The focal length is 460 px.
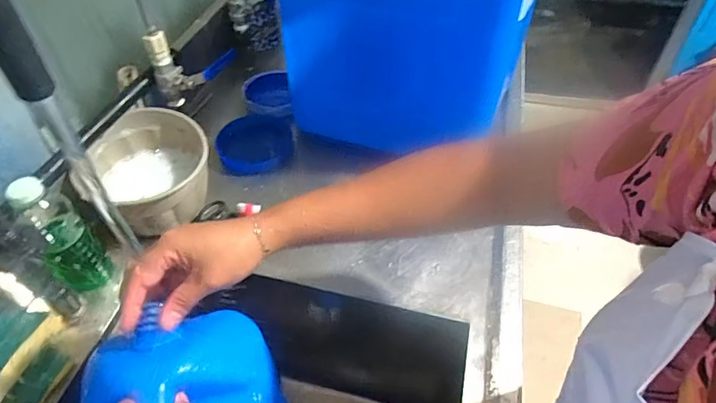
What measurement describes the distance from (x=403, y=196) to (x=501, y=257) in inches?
10.59

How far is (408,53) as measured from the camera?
61.9 centimetres

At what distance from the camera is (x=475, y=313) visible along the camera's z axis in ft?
1.830

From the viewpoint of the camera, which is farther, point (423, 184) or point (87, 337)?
point (87, 337)

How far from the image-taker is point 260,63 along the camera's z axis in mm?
944

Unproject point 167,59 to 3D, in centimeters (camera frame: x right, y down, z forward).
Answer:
(-26.5, -19.8, 62.3)

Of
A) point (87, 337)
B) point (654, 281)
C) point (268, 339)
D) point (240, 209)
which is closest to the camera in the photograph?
point (654, 281)

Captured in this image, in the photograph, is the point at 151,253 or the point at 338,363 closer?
the point at 151,253

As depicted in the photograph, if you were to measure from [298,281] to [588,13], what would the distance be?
78.13 inches

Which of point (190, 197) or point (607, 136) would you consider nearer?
point (607, 136)

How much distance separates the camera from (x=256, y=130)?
2.447 ft

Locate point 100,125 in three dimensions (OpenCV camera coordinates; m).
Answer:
(-0.350, -0.103, 0.607)

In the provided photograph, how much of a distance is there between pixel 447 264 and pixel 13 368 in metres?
0.510

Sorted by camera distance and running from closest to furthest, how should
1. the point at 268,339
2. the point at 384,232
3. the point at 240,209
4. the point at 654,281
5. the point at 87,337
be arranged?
the point at 654,281, the point at 384,232, the point at 87,337, the point at 240,209, the point at 268,339

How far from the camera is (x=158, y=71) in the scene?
2.062ft

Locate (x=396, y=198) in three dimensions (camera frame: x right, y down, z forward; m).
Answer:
(0.034, -0.003, 0.399)

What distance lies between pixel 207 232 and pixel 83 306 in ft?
0.987

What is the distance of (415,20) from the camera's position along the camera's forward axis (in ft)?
1.868

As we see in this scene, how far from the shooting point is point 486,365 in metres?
0.532

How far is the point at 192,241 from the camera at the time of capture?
0.373 metres

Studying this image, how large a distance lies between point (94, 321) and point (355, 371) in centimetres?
45.2

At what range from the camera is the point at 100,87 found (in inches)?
29.49

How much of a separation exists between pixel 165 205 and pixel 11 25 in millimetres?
390
